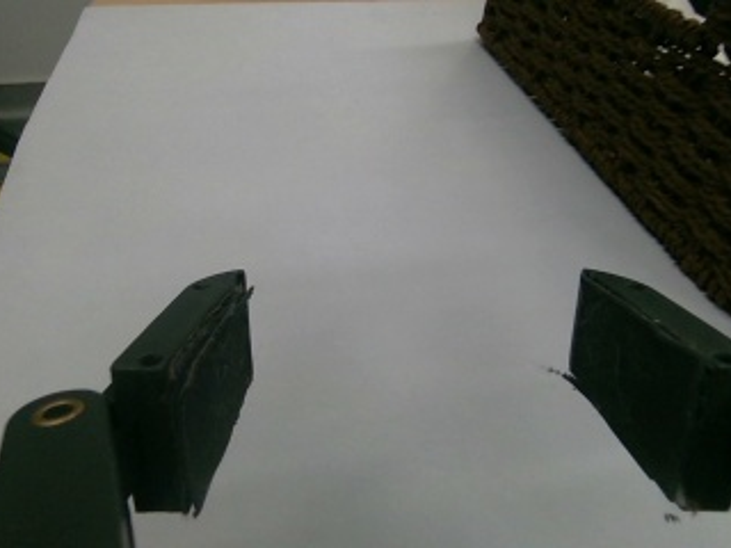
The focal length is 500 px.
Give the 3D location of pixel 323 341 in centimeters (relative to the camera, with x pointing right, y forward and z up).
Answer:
(-1.5, 17.3, -2.4)

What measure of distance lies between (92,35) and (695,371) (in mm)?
381

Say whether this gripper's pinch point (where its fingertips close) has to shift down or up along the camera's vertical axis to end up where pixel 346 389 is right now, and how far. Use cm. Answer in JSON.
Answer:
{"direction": "down", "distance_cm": 3.0}

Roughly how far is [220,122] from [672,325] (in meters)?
0.238

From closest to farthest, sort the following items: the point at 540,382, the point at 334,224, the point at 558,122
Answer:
the point at 540,382, the point at 334,224, the point at 558,122

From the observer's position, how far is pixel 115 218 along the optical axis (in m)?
0.209

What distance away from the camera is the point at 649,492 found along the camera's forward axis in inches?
5.67

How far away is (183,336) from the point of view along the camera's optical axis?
74 millimetres

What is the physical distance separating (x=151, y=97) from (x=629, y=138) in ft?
0.811

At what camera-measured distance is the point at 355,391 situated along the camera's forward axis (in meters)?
0.161

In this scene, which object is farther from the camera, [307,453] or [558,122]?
[558,122]

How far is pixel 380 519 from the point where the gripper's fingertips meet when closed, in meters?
0.064

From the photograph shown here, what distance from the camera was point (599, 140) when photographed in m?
0.242

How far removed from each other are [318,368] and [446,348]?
0.045 m

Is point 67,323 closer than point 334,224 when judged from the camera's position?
Yes

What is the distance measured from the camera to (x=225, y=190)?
22.5cm

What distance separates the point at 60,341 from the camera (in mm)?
167

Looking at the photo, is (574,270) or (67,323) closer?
(67,323)

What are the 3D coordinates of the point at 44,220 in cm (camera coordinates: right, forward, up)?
(-13.5, 20.6, 2.3)

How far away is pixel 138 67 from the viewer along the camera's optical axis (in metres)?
0.299

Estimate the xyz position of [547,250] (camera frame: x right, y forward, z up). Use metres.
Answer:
(0.077, 0.210, 0.010)

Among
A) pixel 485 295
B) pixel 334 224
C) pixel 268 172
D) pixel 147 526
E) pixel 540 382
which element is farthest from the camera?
pixel 268 172

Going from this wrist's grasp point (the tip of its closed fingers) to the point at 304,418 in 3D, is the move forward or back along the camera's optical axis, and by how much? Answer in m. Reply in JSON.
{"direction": "forward", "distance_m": 0.040}

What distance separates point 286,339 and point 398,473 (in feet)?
0.194

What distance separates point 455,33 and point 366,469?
0.319m

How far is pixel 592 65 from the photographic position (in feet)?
0.787

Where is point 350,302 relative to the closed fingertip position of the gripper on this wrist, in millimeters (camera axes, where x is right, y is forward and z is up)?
(-14, 72, -3)
